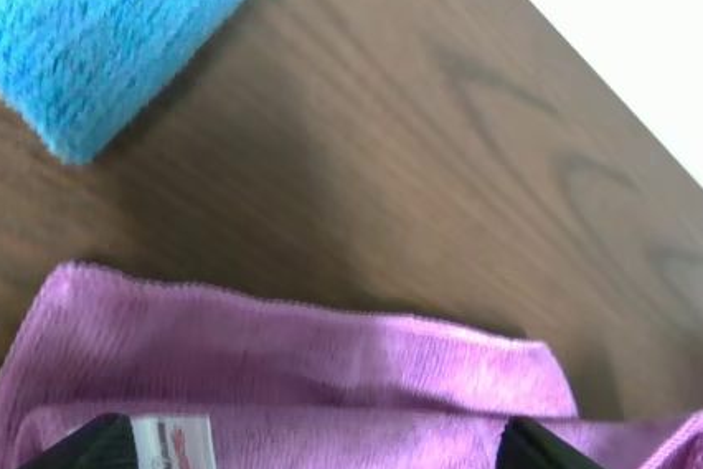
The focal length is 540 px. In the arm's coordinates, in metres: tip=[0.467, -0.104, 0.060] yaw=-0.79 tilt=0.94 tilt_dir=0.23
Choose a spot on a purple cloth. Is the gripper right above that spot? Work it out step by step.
Purple cloth: pixel (357, 402)
Spot straight below the gripper: (205, 435)
Error right in the image ≈ 0.061 m
Error up in the image ≈ 0.010 m
Image right, in the arm's axes = (cos(yaw), sin(yaw)) = (cos(-0.79), sin(-0.79)) = (0.704, -0.710)
Image up, in the arm's axes = (-sin(yaw), cos(yaw)) = (0.710, 0.704)
Move = error right · image right + error up · image up = 0.061 · (0.704, -0.710) + 0.010 · (0.710, 0.704) = (0.050, -0.036) m
New position = tip + move = (0.467, -0.104) + (0.050, -0.036) = (0.517, -0.140) m
Distance to move = √(0.050² + (-0.036)²) = 0.062 m
Lined up (within 0.02 m)? 0.062 ≥ 0.02, so no
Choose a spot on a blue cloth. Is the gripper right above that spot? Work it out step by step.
Blue cloth: pixel (78, 27)
Spot straight below the gripper: (205, 435)
Error right in the image ≈ -0.044 m
Error up in the image ≈ 0.083 m
Image right, in the arm's axes = (cos(yaw), sin(yaw)) = (cos(-0.79), sin(-0.79)) = (0.704, -0.710)
Image up, in the arm's axes = (-sin(yaw), cos(yaw)) = (0.710, 0.704)
Move = error right · image right + error up · image up = -0.044 · (0.704, -0.710) + 0.083 · (0.710, 0.704) = (0.028, 0.090) m
New position = tip + move = (0.467, -0.104) + (0.028, 0.090) = (0.495, -0.014) m
Distance to move = √(0.028² + 0.090²) = 0.094 m
Lined up (within 0.02 m)? 0.094 ≥ 0.02, so no
